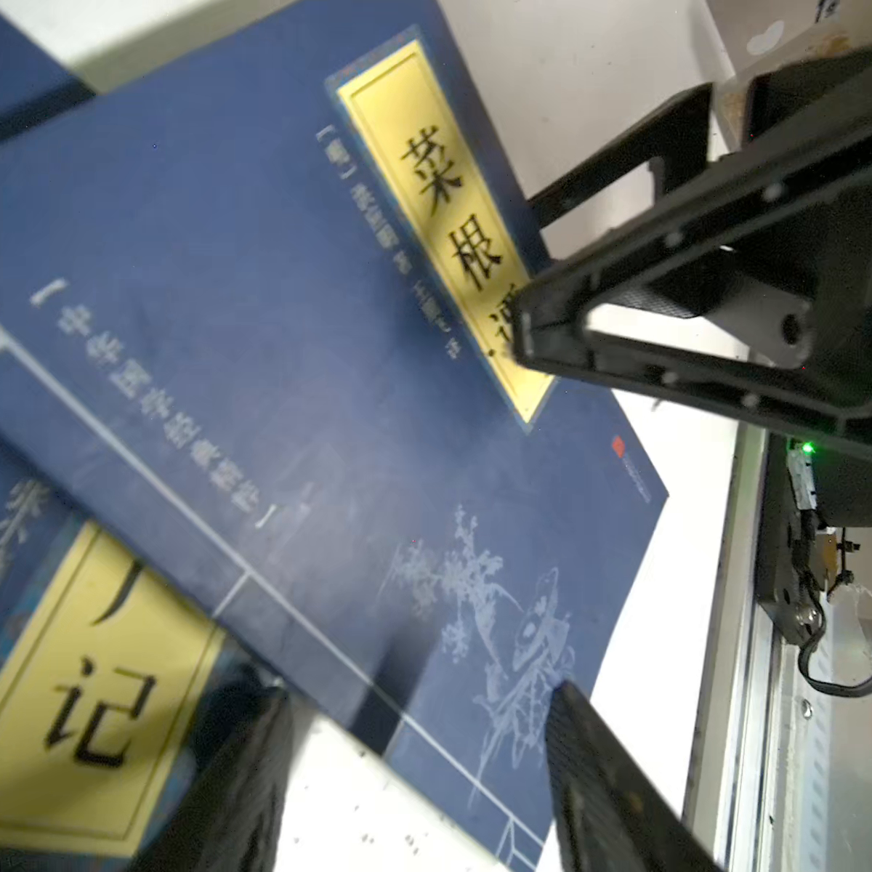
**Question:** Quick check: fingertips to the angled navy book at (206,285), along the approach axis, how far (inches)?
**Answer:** ~1.0 inches

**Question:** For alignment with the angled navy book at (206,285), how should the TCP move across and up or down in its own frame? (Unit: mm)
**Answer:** left by 38 millimetres, then up by 70 millimetres

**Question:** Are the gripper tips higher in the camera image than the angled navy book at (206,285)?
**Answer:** no

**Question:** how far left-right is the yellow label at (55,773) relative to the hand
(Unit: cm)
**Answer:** left by 5.5 centimetres

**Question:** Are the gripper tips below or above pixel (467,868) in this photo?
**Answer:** above

